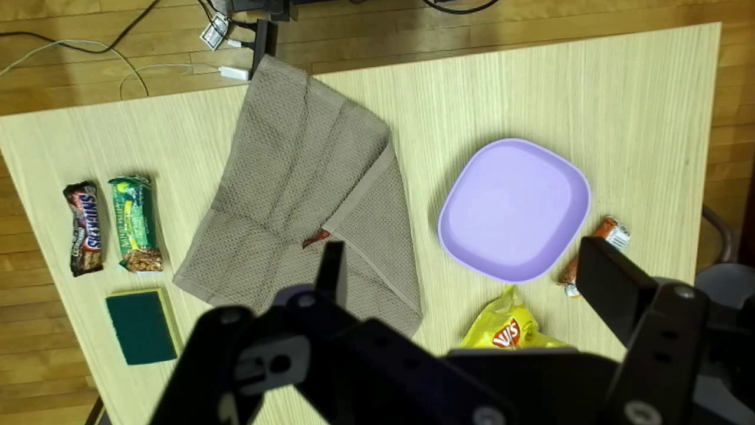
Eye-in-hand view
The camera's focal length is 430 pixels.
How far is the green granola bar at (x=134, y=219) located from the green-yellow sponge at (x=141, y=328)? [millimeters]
~167mm.
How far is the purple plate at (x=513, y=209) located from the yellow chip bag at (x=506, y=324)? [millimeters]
~159mm.
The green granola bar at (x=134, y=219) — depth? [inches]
~21in.
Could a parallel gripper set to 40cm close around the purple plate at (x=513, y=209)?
Yep.
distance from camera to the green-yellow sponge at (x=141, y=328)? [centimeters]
~60cm.
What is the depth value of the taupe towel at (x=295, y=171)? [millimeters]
~559mm.
